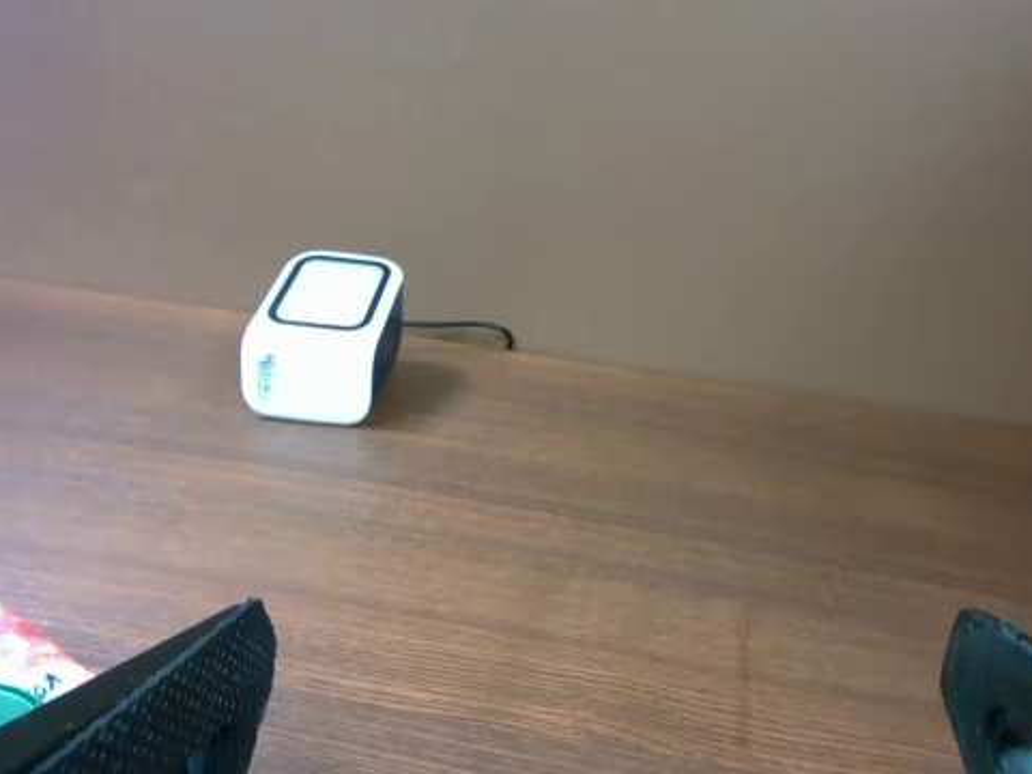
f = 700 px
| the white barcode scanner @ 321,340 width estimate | 10cm |
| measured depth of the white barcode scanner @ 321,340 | 47cm |
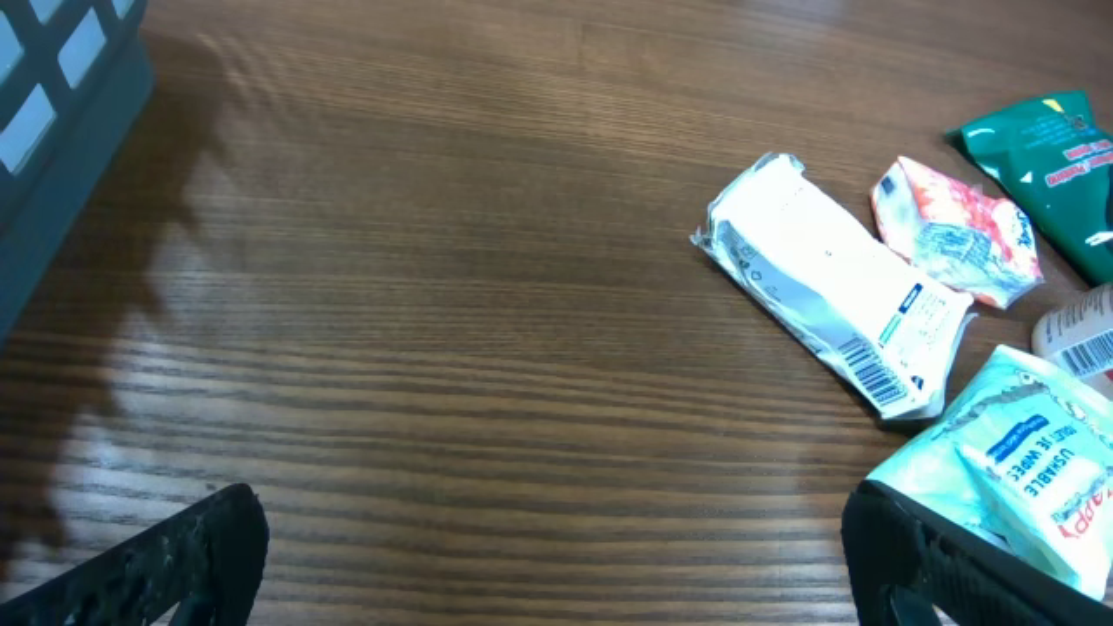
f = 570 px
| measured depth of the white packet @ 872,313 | 24cm |
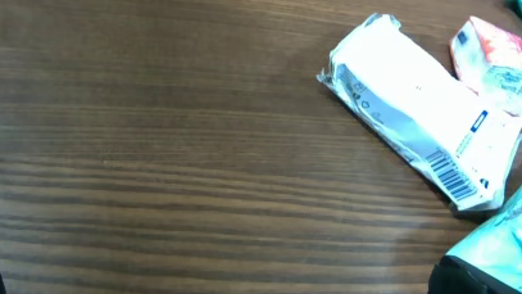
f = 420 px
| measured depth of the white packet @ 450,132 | 24cm |
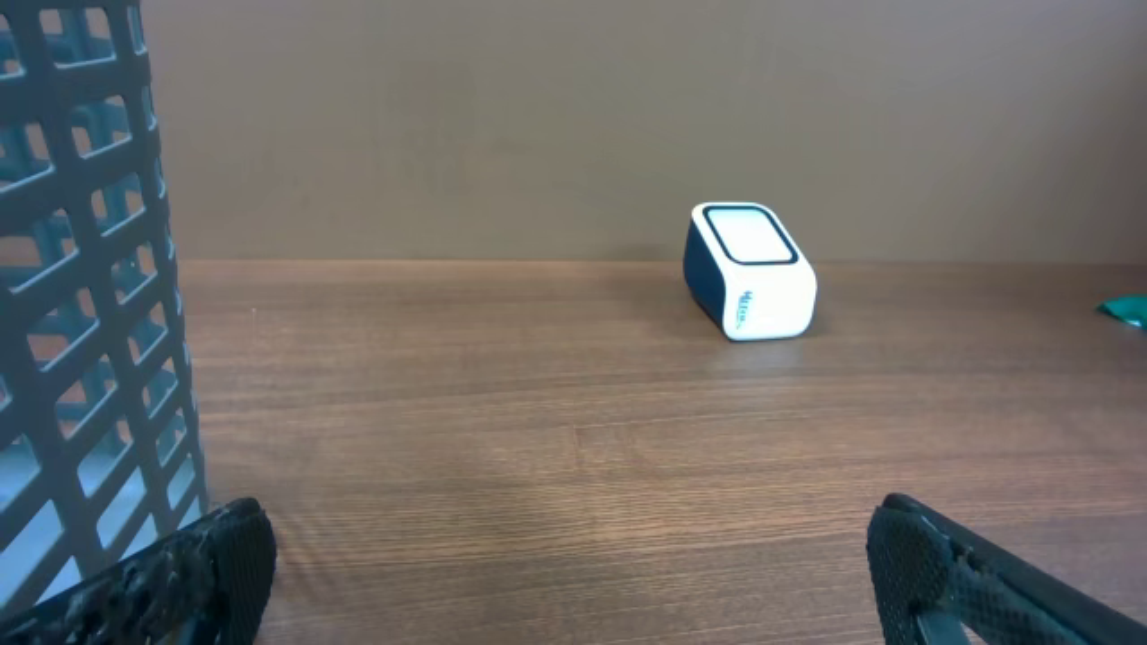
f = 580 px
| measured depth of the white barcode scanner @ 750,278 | 49cm |
